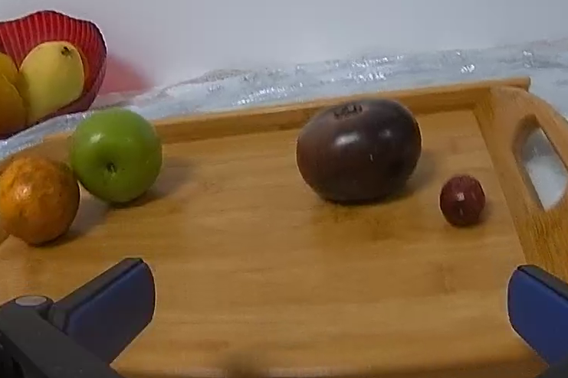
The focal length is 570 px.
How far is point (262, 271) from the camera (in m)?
0.261
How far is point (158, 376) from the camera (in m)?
0.180
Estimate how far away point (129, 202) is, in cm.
34.0
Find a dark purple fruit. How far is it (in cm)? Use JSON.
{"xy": [359, 152], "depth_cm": 28.8}
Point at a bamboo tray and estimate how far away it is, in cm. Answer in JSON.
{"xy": [290, 301], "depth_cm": 23.8}
